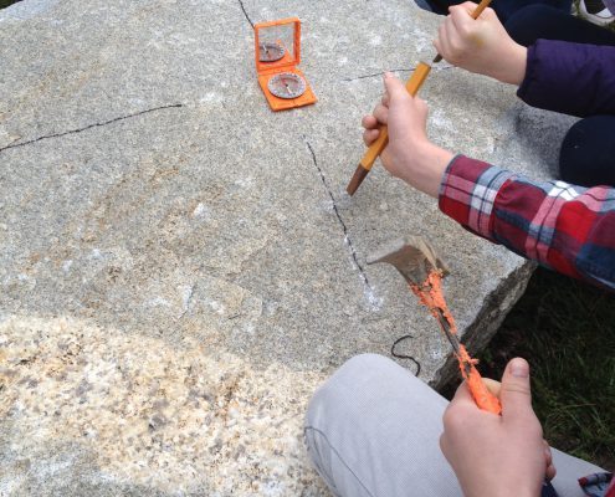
Compute the depth of the orange chisel handle at column 384, row 132 in camera coordinates. Report lengths in cm. No need to be exact. The orange chisel handle at column 384, row 132 sits about 103 cm away.
From this vantage point, how far off is the compass dial at column 287, row 85 in cm? No need to be exact. Roughly 121 cm.
Range to the orange compass case at column 282, row 65 in cm? No need to be exact. About 123 cm.
camera to the spot at pixel column 230, row 237 distance pls
Report lengths in cm. No need to be exact. Close to 106 cm.
What is the distance between the camera and the spot at pixel column 36, row 119 in cm? No need to be exact. Roughly 115 cm from the viewpoint.
Tell me if the spot at pixel column 354, row 200 is beyond 46 cm from the camera. Yes.
I'm checking: the spot at pixel column 37, row 150 further than 80 cm from the camera? Yes.
Give the 3D distance separating the orange compass case at column 282, row 65 and the compass dial at column 287, row 85. Report lengths in cm. No need to be exact. It's about 4 cm.
